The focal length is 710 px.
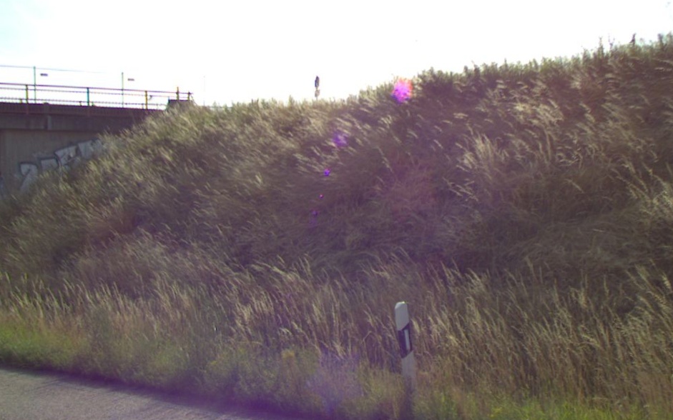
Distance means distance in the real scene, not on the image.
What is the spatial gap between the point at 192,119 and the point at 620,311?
19.0 m

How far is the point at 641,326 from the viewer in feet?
27.2

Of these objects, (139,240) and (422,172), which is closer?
(422,172)

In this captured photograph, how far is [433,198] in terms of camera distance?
43.0ft

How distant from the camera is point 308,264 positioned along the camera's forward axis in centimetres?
1255

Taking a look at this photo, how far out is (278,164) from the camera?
17484mm

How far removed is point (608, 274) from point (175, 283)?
7519 millimetres

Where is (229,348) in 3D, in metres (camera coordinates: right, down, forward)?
(-1.24, 1.57, 8.17)

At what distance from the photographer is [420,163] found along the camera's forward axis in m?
14.7

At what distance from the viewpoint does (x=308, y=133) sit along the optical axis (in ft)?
61.1

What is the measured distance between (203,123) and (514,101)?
1195 centimetres

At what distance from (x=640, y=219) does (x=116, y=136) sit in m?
23.3

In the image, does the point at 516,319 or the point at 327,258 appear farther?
the point at 327,258

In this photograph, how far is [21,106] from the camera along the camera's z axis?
27470 mm

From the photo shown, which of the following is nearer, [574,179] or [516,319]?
[516,319]

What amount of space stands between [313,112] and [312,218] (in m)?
5.24

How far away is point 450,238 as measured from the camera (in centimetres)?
1138

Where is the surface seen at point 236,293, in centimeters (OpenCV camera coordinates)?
(-178, 145, 1248)

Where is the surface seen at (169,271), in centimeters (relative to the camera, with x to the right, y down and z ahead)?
(-331, 119, 1390)

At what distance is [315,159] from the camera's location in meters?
16.9

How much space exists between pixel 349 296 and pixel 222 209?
6.63 metres

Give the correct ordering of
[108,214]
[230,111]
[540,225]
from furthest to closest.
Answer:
1. [230,111]
2. [108,214]
3. [540,225]

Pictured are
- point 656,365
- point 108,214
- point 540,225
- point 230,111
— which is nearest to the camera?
point 656,365
